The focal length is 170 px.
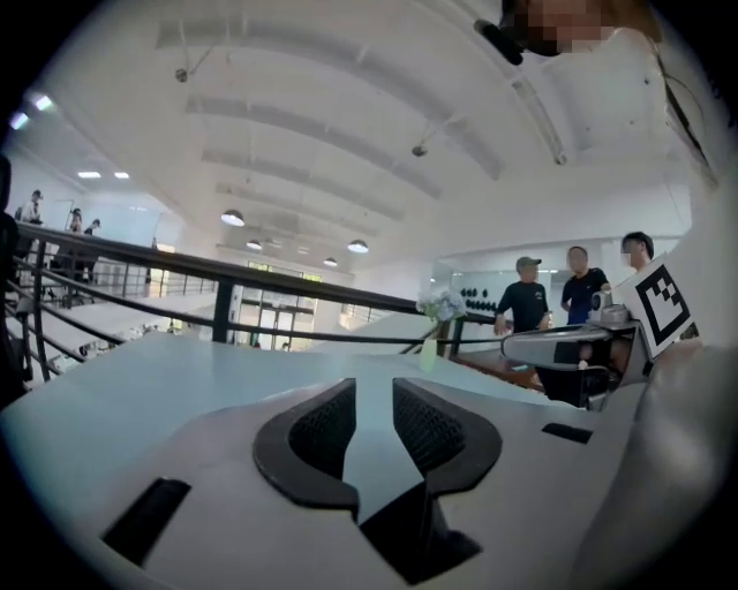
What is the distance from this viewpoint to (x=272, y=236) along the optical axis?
5.04 meters

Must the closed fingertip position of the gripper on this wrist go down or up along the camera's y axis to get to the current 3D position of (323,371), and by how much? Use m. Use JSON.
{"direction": "down", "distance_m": 0.171}

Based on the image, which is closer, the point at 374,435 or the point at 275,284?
the point at 374,435

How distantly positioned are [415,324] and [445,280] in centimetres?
272.4

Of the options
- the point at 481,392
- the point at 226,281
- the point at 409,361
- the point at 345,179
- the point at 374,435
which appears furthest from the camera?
the point at 345,179

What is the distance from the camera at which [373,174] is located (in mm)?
3176

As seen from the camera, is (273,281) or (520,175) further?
(520,175)

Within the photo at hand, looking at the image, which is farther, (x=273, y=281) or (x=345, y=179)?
(x=345, y=179)

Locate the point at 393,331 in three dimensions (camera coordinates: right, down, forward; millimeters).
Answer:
(289, 565, 2542)

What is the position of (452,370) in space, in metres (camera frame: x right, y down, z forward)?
(0.316, 0.313, 0.637)

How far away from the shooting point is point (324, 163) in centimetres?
293.0

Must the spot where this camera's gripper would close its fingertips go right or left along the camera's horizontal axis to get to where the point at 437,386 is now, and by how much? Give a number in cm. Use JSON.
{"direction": "right", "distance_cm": 2.9}

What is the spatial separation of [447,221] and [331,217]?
3.15 metres

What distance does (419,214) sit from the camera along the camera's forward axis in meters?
4.24

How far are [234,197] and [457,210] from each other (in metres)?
5.54

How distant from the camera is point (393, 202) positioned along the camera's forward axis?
4.01 m

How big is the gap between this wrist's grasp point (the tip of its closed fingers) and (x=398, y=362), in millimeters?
600

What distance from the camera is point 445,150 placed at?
2279 millimetres

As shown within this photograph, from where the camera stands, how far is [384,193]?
3715 millimetres

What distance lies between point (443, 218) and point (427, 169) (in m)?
1.15

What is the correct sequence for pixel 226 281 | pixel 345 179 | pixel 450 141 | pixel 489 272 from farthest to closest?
pixel 489 272
pixel 345 179
pixel 450 141
pixel 226 281

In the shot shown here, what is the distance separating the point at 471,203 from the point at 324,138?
2.98m

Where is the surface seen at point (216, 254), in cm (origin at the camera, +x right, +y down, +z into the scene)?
(-500.2, -124.5, 434.7)

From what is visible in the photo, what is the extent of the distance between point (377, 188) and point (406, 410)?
4.26 m

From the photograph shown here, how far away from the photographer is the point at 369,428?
264 mm

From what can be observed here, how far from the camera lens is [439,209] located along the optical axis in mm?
3689

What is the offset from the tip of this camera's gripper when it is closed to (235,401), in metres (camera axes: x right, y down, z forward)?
(-0.255, 0.140, 0.123)
